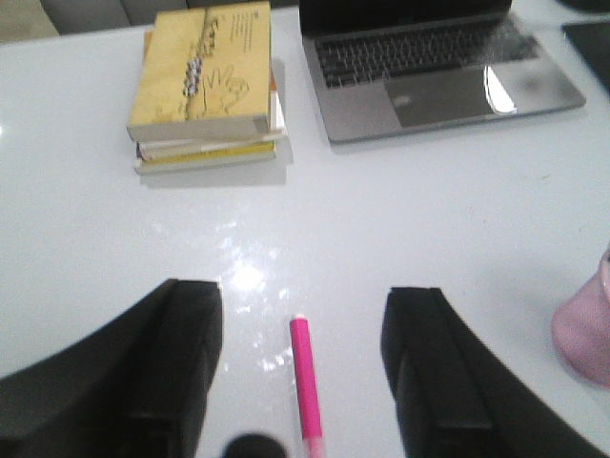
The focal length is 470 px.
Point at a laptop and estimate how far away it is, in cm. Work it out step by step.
Location: (398, 66)
Opposite edges: (311, 72), (537, 42)
Span in the image = sqrt((537 - 311)^2 + (72 - 42)^2) = 228 px
Physical span: about 29.2 cm
Distance from the camera = focal length * physical span / span in the image = 470 * 29.2 / 228 = 60.2 cm
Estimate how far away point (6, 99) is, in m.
0.598
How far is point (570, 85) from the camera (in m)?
0.555
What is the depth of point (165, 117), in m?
0.474
